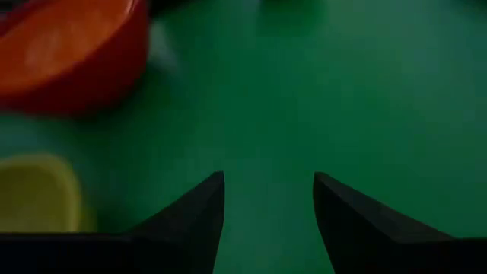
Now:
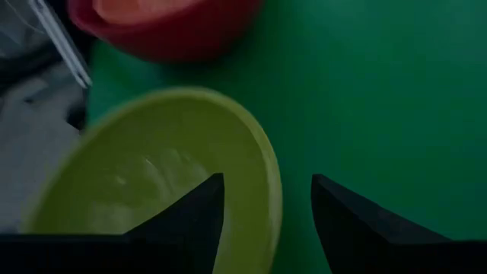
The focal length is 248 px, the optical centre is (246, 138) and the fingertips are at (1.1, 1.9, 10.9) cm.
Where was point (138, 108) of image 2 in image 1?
[6, 170]
